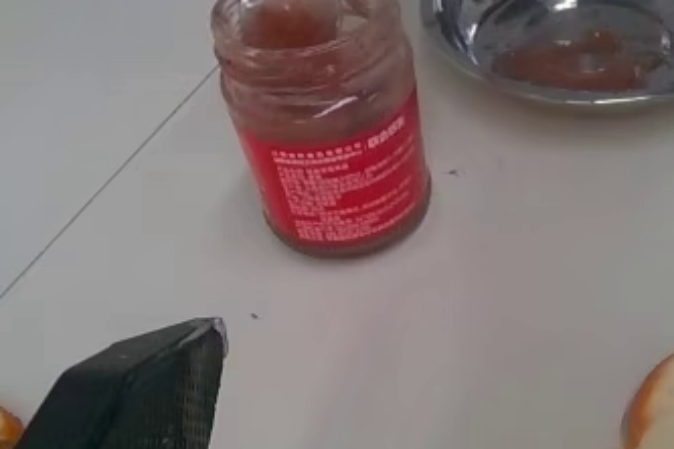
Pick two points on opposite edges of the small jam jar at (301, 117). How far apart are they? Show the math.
Actual span ≈ 5.2 cm
Edge pixels: (239, 136), (414, 85)
Span in the image = √((414 - 239)² + (136 - 85)²) = 182 px
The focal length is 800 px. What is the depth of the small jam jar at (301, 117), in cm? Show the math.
Distance from the camera = focal length × actual span / span in the image = 800 × 5.2 / 182 = 22.9 cm
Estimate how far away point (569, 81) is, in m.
0.310
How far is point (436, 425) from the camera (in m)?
0.216
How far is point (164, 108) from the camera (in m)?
0.325
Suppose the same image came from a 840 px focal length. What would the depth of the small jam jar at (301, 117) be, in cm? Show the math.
Distance from the camera = focal length × actual span / span in the image = 840 × 5.2 / 182 = 24.0 cm
